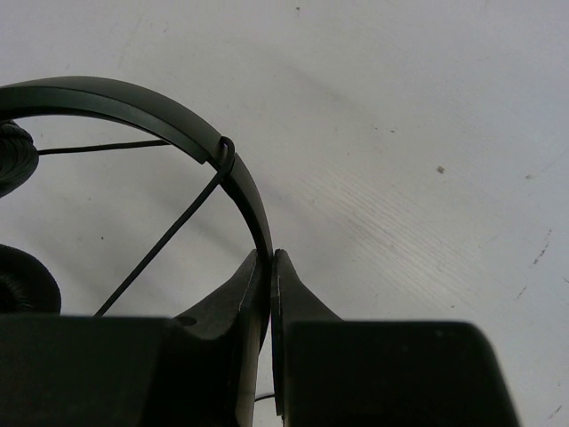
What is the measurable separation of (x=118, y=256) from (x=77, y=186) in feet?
0.301

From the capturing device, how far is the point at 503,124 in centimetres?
30.6

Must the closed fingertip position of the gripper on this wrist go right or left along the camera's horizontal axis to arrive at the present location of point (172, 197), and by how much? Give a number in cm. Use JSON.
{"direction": "left", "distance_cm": 11.0}

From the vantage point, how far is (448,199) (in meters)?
0.313

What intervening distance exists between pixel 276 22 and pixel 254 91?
71 mm

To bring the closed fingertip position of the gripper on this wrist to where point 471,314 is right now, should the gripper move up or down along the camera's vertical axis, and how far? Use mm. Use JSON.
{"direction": "down", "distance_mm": 69}

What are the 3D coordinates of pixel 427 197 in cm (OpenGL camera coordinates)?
(13.0, 2.0, -31.6)

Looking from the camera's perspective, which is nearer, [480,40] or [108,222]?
[480,40]

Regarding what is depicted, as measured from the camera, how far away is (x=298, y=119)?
1.108 ft

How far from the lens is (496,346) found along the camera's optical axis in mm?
305

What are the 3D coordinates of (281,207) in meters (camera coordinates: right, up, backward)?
(-0.003, 0.011, -0.340)

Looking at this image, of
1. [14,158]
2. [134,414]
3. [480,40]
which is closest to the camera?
[134,414]

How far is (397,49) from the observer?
32.2cm

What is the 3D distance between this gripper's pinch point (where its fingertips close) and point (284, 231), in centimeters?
19.0

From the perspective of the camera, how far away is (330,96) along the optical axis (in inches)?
13.09

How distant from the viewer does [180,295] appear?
0.357m

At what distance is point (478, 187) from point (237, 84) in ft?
0.814

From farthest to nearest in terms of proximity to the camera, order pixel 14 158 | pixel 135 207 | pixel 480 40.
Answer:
pixel 135 207 > pixel 480 40 > pixel 14 158

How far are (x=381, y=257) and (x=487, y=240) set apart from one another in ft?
0.306

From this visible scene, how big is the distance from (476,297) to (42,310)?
0.324 meters

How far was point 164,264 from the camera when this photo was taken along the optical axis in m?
0.361

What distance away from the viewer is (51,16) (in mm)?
388

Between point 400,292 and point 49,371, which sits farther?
point 400,292

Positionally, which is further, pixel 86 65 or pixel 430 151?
pixel 86 65

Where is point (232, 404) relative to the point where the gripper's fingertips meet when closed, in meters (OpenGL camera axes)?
(-0.003, -0.018, 0.085)

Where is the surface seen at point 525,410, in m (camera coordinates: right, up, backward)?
(0.210, -0.167, -0.300)

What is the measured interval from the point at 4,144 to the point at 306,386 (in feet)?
0.468
